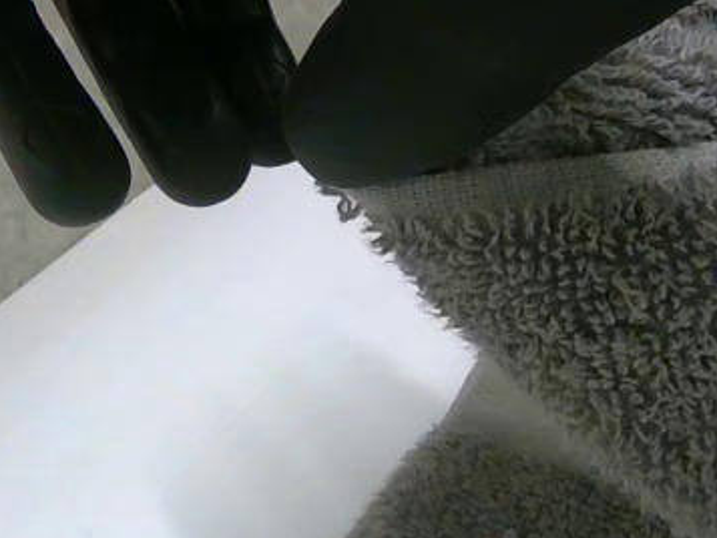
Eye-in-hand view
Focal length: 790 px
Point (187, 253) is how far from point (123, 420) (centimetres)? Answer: About 15.5 cm.
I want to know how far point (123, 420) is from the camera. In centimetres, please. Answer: About 38.0 cm.
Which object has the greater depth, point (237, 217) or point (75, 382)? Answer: Point (237, 217).
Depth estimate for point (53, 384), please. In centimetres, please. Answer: About 45.5 cm.
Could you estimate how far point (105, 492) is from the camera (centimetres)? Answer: About 33.8 cm.
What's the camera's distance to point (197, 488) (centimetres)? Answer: About 30.7 cm.
